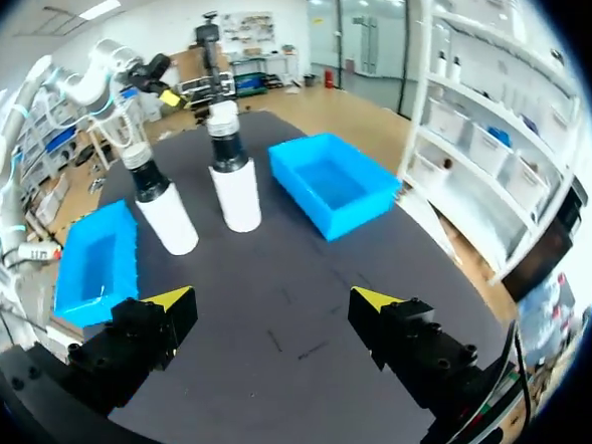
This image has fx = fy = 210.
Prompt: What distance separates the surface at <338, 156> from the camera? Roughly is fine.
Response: 0.48 meters.

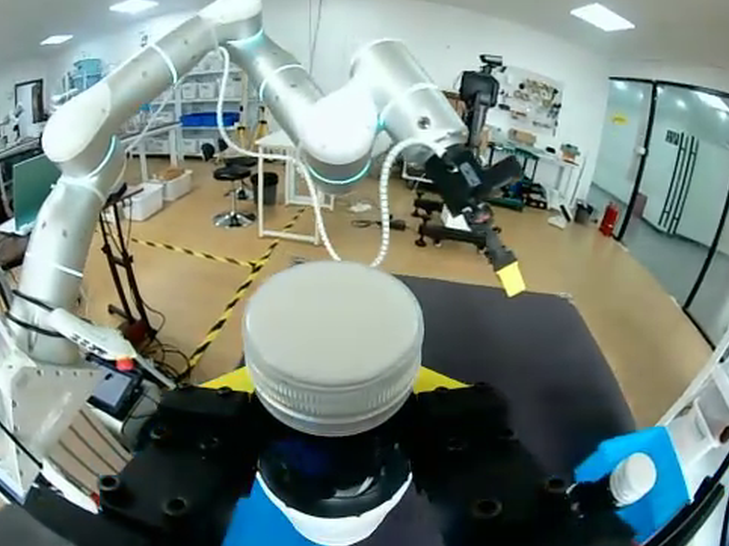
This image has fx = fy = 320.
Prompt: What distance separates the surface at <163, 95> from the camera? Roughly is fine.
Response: 3.47 meters.

